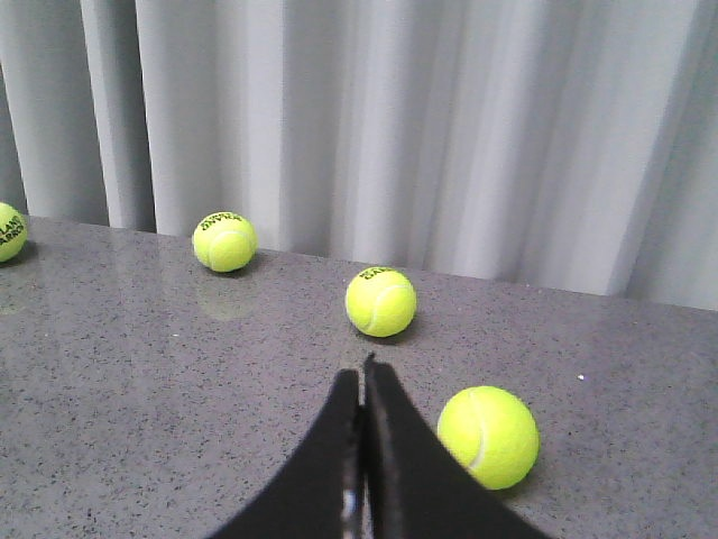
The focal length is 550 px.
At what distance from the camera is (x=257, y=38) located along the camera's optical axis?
59.1 centimetres

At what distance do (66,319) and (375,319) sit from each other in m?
0.29

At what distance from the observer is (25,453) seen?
0.38m

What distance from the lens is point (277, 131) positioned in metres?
0.62

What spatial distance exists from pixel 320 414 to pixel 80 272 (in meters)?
0.59

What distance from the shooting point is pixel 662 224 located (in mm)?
650

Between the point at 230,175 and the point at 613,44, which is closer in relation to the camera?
the point at 613,44

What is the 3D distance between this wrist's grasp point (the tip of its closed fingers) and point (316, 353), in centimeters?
39.3

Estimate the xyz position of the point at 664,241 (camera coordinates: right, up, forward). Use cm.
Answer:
(36.5, 1.7, 65.8)

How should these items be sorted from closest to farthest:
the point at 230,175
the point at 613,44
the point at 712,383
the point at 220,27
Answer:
the point at 712,383 < the point at 613,44 < the point at 220,27 < the point at 230,175

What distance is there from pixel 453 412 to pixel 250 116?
1.373 ft

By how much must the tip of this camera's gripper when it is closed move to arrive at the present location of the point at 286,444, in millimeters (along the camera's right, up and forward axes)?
(-53, -104, 287)

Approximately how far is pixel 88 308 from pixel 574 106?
1.799 ft

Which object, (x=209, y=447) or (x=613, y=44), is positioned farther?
(x=613, y=44)

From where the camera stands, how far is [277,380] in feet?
1.53

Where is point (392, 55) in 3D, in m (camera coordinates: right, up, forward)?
(0.038, 0.210, 0.580)

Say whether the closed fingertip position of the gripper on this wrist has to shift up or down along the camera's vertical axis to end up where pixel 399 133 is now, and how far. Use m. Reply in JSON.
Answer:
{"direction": "up", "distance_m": 0.170}

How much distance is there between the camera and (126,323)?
524 mm

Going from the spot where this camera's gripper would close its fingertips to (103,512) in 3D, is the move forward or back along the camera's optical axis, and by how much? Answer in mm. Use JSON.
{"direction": "forward", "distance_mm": 227}

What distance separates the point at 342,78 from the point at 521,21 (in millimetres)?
194

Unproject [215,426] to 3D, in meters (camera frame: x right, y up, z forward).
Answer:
(-0.104, -0.126, 0.414)

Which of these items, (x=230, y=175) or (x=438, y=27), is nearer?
(x=438, y=27)

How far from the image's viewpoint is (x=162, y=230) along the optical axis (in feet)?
2.34

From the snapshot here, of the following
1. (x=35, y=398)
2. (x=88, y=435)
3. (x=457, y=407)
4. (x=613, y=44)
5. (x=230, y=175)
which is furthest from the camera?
(x=230, y=175)

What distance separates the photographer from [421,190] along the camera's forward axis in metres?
0.67

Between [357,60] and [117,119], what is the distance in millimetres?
290

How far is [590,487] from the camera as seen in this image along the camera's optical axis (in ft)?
1.27
